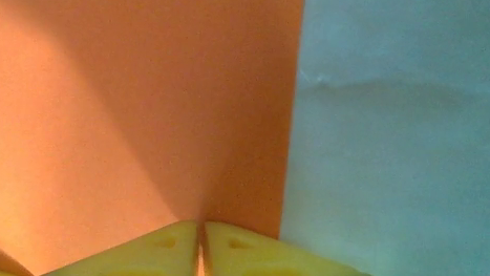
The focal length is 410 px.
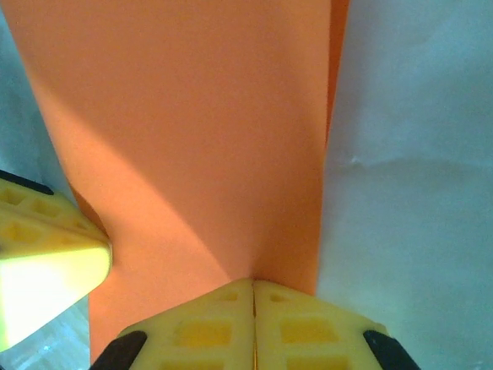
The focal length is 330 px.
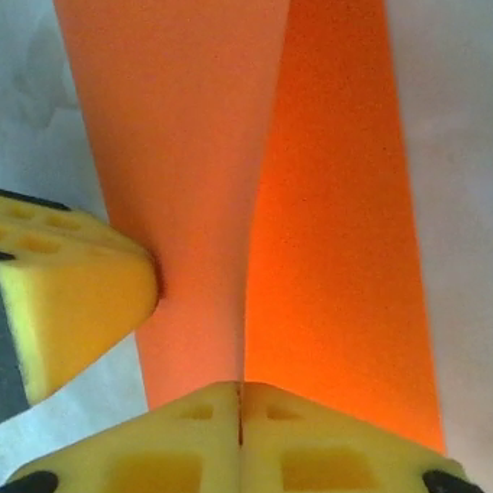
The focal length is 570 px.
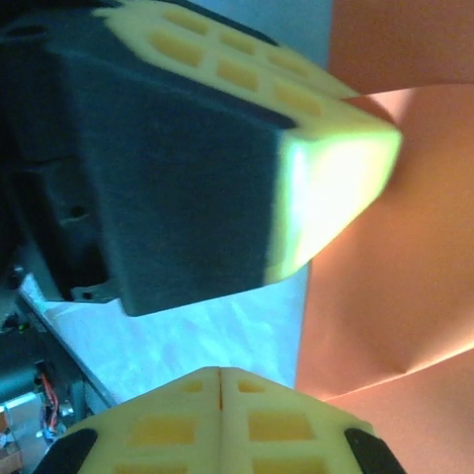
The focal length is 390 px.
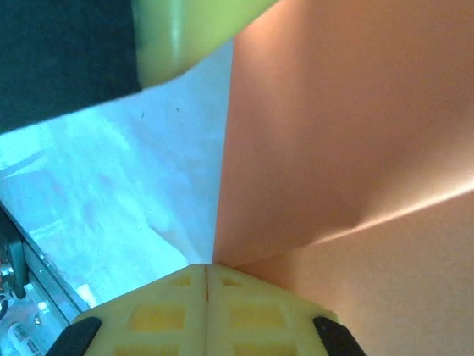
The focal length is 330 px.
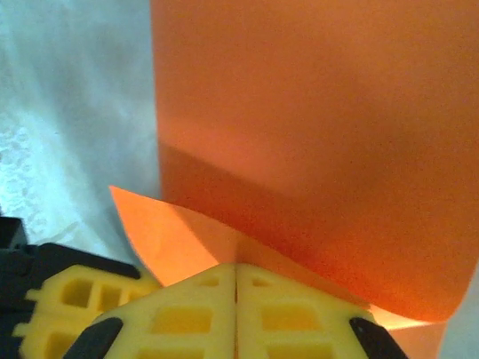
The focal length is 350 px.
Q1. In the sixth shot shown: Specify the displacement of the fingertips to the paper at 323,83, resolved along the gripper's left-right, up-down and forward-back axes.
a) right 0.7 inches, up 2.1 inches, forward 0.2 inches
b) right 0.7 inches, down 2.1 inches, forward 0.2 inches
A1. a)

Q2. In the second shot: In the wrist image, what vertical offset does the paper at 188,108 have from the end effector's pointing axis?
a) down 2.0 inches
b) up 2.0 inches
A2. b)

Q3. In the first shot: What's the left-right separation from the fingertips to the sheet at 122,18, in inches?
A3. Left 0.7 inches

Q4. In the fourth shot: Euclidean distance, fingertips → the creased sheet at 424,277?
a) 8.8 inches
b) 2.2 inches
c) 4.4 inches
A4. b)

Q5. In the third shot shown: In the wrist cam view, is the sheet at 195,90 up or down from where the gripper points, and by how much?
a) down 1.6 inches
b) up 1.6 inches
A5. b)

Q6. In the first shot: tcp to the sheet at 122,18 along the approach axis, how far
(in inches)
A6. 0.6 inches

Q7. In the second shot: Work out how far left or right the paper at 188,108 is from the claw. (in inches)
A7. Left 0.7 inches

